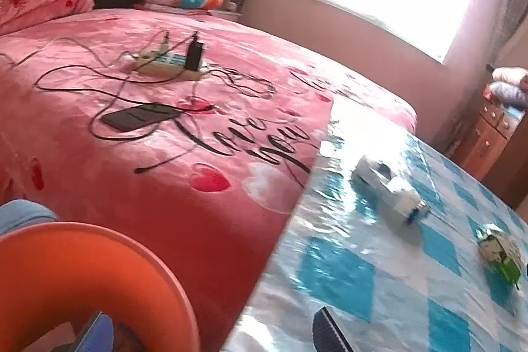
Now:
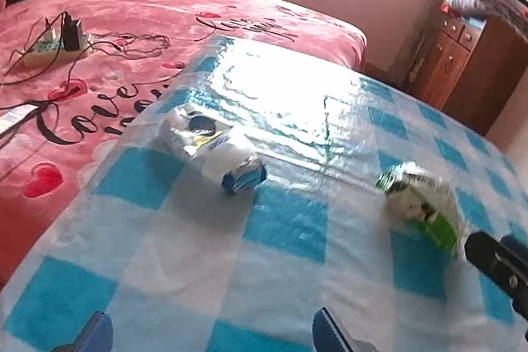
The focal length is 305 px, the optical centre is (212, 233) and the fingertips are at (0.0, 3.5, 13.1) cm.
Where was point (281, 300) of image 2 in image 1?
[451, 293]
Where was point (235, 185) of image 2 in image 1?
[416, 217]
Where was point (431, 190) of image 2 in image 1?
[506, 242]
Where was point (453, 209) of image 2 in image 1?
[519, 257]
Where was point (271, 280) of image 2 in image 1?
[444, 281]
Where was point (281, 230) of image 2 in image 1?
[438, 252]
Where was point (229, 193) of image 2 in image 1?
[409, 222]
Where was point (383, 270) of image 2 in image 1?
[485, 288]
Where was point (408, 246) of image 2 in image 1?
[492, 277]
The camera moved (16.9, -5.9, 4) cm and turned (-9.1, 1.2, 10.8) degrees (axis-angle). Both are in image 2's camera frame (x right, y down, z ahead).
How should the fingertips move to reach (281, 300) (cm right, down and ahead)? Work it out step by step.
Same point in image 1: (451, 293)
Lens distortion: too large to triangulate
Estimated depth ~ 17.1 cm
Right of the camera ~ 4.0 cm
Down from the camera ~ 3.9 cm
From the fingertips = (right, down, depth) - fingertips = (4.0, 3.9, 17.1) - (0.0, 3.5, 13.1) = (4.0, 0.4, 4.0) cm
Between the fingers? no
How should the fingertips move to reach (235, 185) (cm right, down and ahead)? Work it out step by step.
Same point in image 1: (416, 217)
Lens distortion: too large to triangulate
Estimated depth ~ 20.6 cm
Right of the camera = (x - centre x) * depth / focal length = (235 - 212) * 20.6 / 305 = 1.6 cm
Down from the camera = (y - centre y) * depth / focal length = (185 - 233) * 20.6 / 305 = -3.2 cm
From the fingertips = (right, down, depth) - fingertips = (1.6, -3.2, 20.6) - (0.0, 3.5, 13.1) = (1.6, -6.7, 7.5) cm
Between the fingers? no
